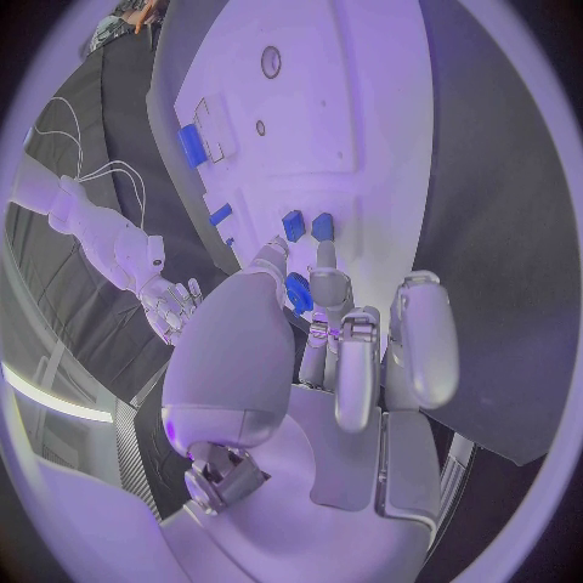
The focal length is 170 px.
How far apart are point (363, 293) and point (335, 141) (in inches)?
4.73

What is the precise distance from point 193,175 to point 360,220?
413 millimetres

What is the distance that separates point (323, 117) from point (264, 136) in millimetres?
70

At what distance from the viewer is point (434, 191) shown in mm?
72

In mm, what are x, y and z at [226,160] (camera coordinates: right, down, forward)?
(-100, -156, 202)

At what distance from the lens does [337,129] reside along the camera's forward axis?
89 mm

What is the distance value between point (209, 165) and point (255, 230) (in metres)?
0.139

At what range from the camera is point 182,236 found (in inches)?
35.11

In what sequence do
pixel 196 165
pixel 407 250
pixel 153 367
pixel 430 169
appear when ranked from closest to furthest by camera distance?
pixel 430 169
pixel 407 250
pixel 196 165
pixel 153 367

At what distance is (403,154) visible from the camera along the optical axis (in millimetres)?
73

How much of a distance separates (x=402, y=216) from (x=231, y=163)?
8.72 inches

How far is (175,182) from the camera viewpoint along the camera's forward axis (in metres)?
0.482

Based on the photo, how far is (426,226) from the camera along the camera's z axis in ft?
0.284

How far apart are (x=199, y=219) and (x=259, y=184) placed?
0.441 metres

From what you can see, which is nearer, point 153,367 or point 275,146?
point 275,146

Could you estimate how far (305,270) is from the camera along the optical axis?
22.1 cm

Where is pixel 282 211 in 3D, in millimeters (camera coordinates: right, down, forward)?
(-14, -75, 181)

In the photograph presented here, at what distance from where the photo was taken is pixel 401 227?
3.96 inches

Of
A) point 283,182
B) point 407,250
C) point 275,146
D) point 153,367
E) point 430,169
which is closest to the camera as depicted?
point 430,169

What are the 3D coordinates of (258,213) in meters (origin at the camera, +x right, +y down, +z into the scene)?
(-0.052, -0.091, 0.219)

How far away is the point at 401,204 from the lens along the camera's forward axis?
0.302 ft

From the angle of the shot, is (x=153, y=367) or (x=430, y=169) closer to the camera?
(x=430, y=169)

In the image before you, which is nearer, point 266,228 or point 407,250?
point 407,250
